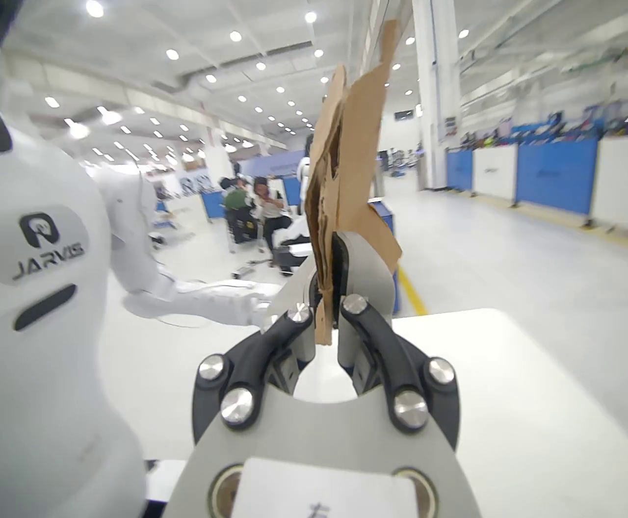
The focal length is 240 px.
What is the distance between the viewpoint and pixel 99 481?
28.0 cm

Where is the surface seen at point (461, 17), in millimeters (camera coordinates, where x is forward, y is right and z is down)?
(4250, 2641, -4392)

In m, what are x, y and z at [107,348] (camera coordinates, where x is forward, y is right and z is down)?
(2.059, -2.007, 0.928)

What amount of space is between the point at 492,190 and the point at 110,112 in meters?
7.914

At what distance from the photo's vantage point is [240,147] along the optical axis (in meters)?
6.276

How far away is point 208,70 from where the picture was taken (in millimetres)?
5102

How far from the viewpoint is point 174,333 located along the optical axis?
2145 mm

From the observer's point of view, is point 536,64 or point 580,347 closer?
point 580,347

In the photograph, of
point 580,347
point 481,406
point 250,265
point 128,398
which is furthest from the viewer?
point 250,265

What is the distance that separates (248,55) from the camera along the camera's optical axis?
4.865m

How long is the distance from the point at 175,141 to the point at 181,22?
286.5 cm

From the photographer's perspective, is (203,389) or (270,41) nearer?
(203,389)

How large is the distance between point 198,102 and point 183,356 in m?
6.368

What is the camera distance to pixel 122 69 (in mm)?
4240

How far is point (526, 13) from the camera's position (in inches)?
153.09

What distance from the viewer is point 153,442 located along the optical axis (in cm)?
123.1

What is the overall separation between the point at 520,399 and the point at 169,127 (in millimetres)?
7566

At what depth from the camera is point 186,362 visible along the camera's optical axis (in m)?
1.794

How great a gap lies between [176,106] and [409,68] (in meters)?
5.779

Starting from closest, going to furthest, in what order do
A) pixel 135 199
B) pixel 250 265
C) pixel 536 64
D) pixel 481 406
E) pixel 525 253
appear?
pixel 135 199, pixel 481 406, pixel 525 253, pixel 250 265, pixel 536 64

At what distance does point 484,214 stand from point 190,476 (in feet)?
15.881

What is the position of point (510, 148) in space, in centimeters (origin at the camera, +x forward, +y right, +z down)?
(382.1, 306.9, -163.9)

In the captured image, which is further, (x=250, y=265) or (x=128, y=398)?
(x=250, y=265)
